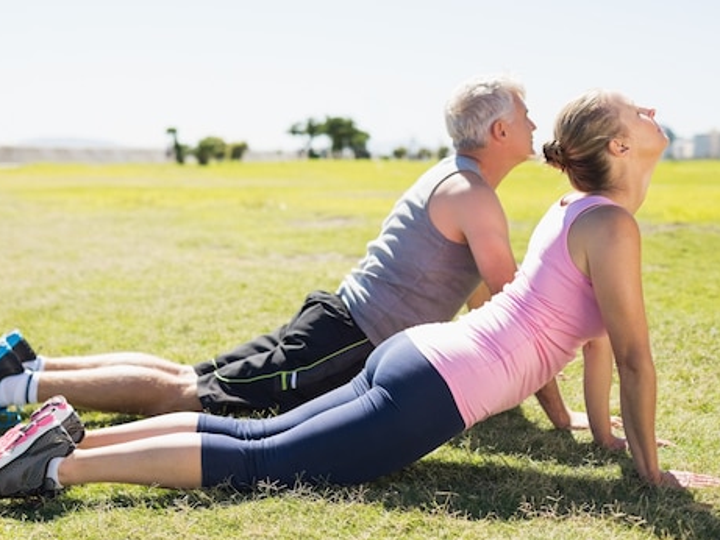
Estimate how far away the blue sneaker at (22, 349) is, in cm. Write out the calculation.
Edges: (6, 334), (36, 367)
Real size parallel to the image plane ≈ 25.0 cm
Size in the image = sqrt((36 - 6)^2 + (367 - 334)^2) = 45 px
Focal length ≈ 900 px
Distance = focal length * real size / size in the image = 900 * 25.0 / 45 = 500.0 cm
